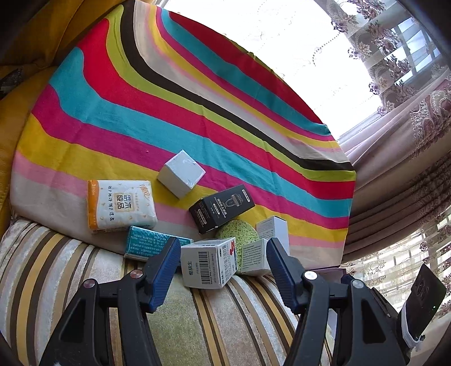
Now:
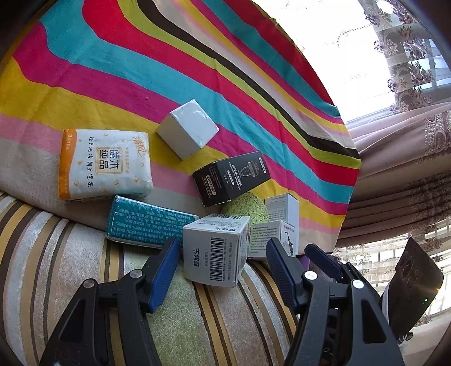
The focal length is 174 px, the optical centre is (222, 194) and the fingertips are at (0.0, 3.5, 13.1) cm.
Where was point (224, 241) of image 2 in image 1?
[207, 253]
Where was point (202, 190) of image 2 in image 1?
[196, 221]
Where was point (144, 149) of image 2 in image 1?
[148, 193]
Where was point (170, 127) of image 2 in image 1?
[167, 175]
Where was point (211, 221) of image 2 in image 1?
[202, 242]
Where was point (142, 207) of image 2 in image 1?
[150, 233]
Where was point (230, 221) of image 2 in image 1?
[216, 241]
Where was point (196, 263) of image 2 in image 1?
[190, 273]
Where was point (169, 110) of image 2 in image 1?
[165, 160]
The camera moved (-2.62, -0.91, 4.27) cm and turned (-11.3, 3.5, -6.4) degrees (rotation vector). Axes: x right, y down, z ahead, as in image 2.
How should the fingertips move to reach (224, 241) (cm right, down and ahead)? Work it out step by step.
In image 1: (207, 253)
Lens distortion: small
Without the rotation = (207, 253) rotated by (11.3, -3.5, 6.4) degrees = (193, 215)
Disparity in x = 193 - 224 = -31 px
Pixels from centre = 193 - 222 = -29 px
Depth = (focal length * move right - pixels from centre * move ahead) / disparity = (174 * (-2.62) - (-29) * 4.27) / (-31) = (-455.88 - (-123.83)) / (-31) = -332.05 / (-31) = 10.7 cm
Right of the camera = (x - centre x) * depth / focal length = (224 - 222) * 10.7 / 174 = 0.1 cm
Down from the camera = (y - centre y) * depth / focal length = (241 - 194) * 10.7 / 174 = 2.9 cm
From the fingertips = (right, down, depth) - fingertips = (0.1, 2.9, 10.7) - (0.0, 3.5, 13.1) = (0.1, -0.6, -2.4) cm
If I closed now, would that point be between the fingertips? maybe
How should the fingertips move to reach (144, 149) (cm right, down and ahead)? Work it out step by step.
In image 1: (148, 193)
Lens distortion: small
Without the rotation = (148, 193) rotated by (11.3, -3.5, 6.4) degrees = (136, 148)
Disparity in x = 136 - 144 = -8 px, too small to triangulate
Estimated depth ≈ 12.2 cm
Right of the camera ≈ -6.1 cm
Down from the camera ≈ -3.6 cm
From the fingertips = (right, down, depth) - fingertips = (-6.1, -3.6, 12.2) - (0.0, 3.5, 13.1) = (-6.1, -7.1, -0.9) cm
If I closed now, would that point be between the fingertips? no
